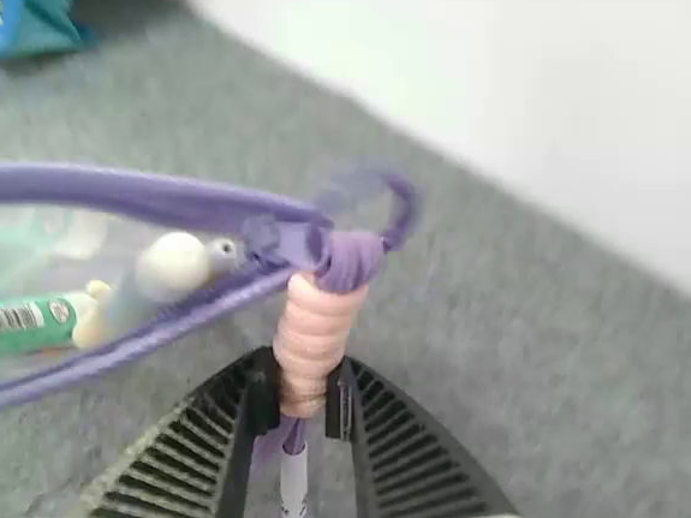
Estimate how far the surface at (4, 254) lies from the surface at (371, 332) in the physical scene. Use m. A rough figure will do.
0.22 m

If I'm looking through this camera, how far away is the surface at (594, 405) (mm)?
308 mm

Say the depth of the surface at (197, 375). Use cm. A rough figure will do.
29 cm

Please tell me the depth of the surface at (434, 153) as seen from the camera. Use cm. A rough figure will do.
42 cm

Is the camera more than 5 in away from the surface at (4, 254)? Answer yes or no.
yes

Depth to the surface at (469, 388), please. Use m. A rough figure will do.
0.30 m

